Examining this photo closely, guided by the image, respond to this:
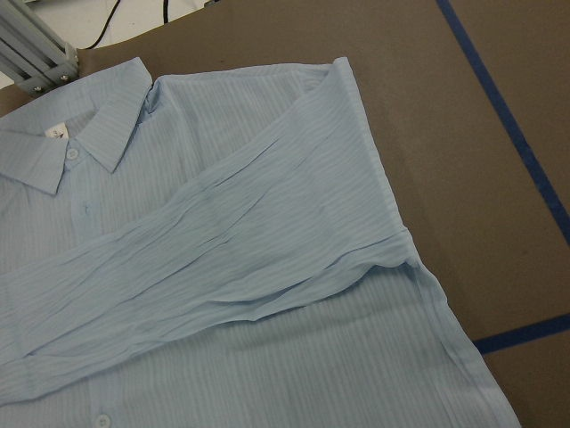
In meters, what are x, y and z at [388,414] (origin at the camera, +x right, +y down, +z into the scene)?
(0.070, 0.137, 0.281)

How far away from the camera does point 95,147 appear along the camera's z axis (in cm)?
41.8

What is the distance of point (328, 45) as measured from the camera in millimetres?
393

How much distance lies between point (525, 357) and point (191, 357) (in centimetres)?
24.0

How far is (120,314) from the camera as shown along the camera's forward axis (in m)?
0.35

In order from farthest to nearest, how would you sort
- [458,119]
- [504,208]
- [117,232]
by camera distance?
[117,232]
[458,119]
[504,208]

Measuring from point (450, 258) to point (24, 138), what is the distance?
44.1 centimetres

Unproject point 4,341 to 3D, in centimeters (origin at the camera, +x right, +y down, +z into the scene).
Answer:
(-25.3, 11.5, 36.8)

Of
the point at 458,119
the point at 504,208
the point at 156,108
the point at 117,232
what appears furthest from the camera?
the point at 156,108

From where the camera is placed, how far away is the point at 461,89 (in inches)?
13.67

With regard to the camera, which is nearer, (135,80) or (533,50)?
(533,50)

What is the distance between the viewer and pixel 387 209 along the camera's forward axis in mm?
313

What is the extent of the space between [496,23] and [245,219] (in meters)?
0.28

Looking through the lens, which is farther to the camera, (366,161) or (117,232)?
(117,232)

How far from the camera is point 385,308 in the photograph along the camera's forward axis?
302 mm

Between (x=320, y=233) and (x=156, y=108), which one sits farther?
(x=156, y=108)

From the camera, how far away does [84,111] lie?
17.15 inches

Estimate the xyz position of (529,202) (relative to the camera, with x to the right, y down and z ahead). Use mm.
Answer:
(181, -7, 306)

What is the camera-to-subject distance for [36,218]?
1.341 ft

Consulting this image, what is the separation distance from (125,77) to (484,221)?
372 mm

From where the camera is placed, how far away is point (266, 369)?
308 millimetres

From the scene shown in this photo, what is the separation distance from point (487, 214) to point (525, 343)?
9.4cm

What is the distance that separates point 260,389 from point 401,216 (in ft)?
0.56
